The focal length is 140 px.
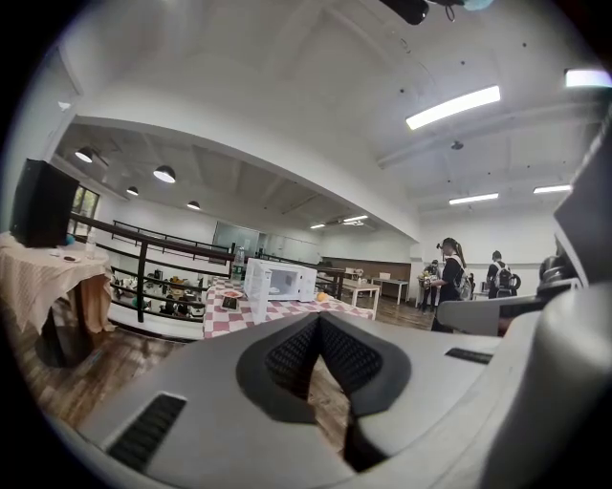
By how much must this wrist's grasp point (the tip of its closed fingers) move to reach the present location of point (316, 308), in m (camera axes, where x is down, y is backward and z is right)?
(0.422, -0.838, 0.004)

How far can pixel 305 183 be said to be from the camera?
6.568 feet

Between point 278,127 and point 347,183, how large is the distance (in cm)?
137.9

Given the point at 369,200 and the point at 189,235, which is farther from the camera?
the point at 189,235

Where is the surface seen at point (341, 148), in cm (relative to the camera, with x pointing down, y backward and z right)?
(-160.7, -225.2, 48.1)

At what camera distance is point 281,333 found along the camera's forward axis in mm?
72

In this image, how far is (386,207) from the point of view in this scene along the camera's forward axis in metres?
2.965

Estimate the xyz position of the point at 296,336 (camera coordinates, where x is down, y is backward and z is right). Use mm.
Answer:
(58, -76, -10)

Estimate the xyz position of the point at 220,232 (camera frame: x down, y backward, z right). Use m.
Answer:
(-0.278, -4.745, -3.448)

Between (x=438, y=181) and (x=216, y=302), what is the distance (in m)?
4.527

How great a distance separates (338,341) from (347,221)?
5283 millimetres

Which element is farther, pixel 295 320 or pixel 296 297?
pixel 296 297

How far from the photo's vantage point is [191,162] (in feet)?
9.450

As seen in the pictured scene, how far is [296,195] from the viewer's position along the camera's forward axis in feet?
13.964

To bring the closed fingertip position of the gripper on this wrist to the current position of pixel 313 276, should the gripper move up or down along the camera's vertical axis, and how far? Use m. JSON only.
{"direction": "down", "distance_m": 0.217}

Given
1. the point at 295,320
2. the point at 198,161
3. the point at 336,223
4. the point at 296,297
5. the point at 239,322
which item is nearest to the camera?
the point at 295,320

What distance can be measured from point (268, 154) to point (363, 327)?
6.489ft

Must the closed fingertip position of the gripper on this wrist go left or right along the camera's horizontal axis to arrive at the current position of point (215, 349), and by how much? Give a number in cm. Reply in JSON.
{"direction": "left", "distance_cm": 5.5}

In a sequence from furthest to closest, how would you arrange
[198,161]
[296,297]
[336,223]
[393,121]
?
[336,223], [198,161], [393,121], [296,297]

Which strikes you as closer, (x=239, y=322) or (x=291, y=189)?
(x=239, y=322)

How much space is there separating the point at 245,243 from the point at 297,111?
472.0 centimetres

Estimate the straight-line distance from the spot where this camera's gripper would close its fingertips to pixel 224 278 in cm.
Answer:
133.8

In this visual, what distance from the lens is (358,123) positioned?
2.066m

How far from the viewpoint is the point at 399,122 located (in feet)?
5.807

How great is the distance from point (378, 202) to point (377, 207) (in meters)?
0.123

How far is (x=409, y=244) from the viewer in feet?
14.970

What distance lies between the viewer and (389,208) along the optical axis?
3.025 metres
